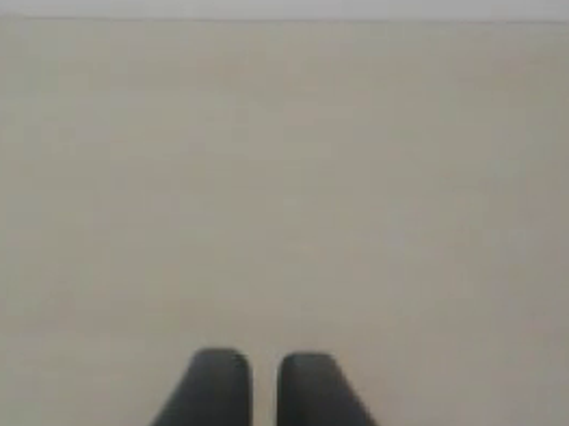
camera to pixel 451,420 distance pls 15.0 in.
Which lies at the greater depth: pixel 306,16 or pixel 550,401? Pixel 306,16.
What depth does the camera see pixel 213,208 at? 19.6 in.
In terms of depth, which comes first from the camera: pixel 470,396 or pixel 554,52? Pixel 470,396.
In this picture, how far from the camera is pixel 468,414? 15.2 in.
